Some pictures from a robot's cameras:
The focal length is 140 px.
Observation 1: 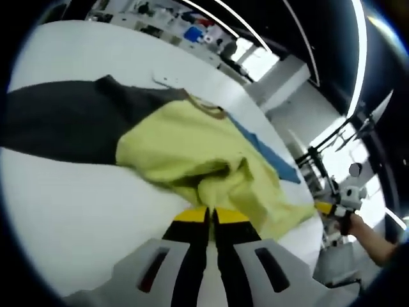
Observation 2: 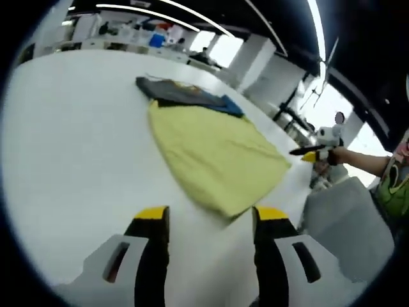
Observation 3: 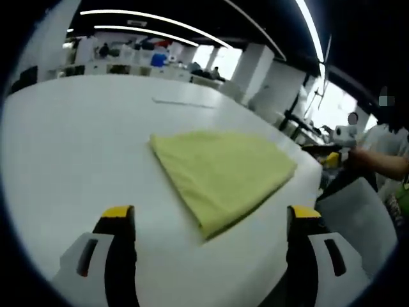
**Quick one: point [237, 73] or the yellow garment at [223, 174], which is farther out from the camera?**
Point [237, 73]

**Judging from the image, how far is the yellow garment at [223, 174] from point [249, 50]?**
5.02 m

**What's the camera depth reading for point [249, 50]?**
3.60 m

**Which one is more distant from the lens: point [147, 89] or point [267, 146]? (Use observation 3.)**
Point [147, 89]

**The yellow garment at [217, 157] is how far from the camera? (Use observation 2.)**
0.22 m

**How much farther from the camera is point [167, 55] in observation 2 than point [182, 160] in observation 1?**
1.71 m

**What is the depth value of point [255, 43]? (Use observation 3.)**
3.38 m

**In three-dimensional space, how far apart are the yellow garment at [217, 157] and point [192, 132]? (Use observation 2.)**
0.06 m

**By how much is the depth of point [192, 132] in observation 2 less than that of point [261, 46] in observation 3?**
3.01 m

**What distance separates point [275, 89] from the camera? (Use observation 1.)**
3.51 m

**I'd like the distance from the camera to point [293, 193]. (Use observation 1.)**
0.36 m

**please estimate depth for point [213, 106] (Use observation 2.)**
0.40 m

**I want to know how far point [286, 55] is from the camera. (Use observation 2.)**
3.41 m

